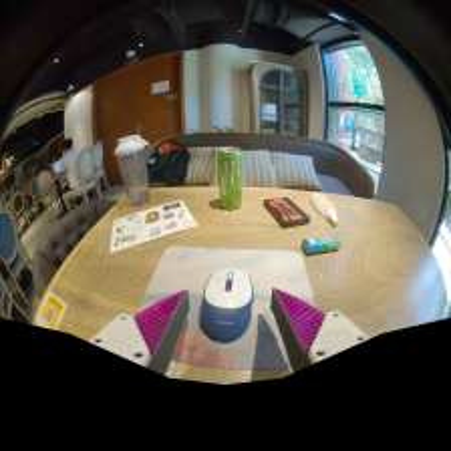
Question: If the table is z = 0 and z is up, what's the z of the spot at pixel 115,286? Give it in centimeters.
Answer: 0.0

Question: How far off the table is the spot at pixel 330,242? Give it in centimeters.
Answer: 2.0

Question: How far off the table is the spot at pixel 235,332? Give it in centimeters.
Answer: 2.3

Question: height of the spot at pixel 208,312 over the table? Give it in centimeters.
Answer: 3.7

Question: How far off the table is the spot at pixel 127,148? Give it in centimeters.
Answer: 18.3

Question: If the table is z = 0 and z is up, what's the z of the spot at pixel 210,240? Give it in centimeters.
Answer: 0.0

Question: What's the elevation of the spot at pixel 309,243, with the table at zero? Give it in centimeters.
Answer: 2.0

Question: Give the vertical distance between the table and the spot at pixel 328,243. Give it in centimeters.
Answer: 1.9

